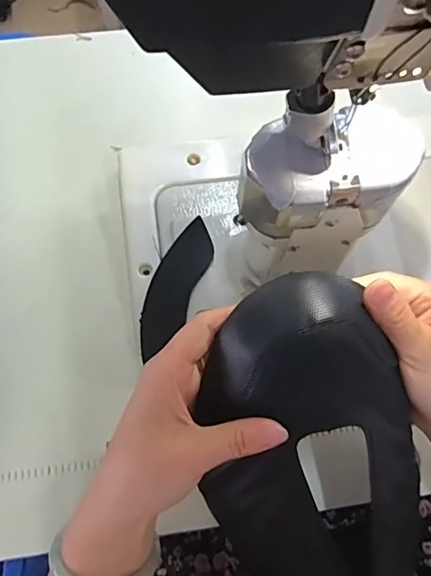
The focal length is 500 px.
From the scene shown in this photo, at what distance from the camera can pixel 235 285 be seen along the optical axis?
0.420 meters

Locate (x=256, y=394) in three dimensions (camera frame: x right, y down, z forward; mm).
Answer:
(23, 59, 274)

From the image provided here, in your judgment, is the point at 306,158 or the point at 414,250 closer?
the point at 306,158

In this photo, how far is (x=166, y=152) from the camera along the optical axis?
1.577 feet

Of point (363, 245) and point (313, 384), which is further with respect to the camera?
point (363, 245)

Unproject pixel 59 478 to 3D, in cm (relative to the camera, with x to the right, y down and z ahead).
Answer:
(-11.8, 14.4, 37.9)

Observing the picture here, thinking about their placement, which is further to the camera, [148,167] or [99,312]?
[148,167]

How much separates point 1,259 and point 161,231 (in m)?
0.147

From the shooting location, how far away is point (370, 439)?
0.278m

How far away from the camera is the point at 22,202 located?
49.0 cm

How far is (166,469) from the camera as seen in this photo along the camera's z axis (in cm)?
26.2

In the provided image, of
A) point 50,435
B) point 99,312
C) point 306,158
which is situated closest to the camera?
point 306,158

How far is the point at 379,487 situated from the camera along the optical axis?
0.924ft

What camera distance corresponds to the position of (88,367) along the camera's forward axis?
1.342ft

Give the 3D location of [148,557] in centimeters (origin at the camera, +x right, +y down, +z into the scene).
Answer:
(-4.0, 16.1, 29.6)

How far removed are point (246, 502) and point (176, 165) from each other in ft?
1.001

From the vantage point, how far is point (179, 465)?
0.263 meters

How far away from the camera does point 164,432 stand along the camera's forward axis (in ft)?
0.876

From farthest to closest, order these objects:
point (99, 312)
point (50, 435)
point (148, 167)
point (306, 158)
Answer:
point (148, 167), point (99, 312), point (50, 435), point (306, 158)

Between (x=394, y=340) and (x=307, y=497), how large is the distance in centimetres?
10.3

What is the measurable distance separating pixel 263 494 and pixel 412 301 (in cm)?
14.4

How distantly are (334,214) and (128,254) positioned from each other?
216 mm
